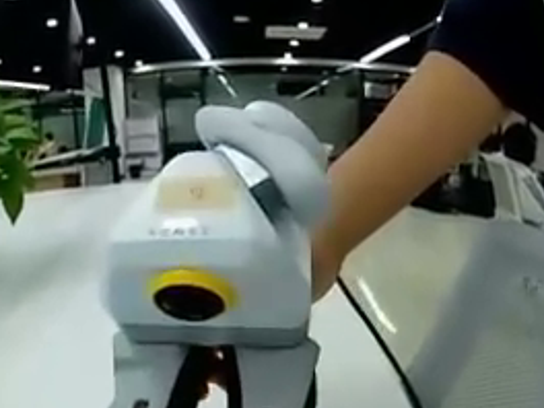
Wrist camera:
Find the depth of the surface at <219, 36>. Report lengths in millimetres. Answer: 5513
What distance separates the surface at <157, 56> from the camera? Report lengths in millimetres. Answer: 5496
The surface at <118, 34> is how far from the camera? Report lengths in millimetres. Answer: 4907
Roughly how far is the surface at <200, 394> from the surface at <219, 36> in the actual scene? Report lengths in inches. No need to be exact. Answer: 231
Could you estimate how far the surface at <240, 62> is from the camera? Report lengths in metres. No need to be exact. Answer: 5.64
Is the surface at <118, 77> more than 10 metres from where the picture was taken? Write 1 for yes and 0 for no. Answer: 0
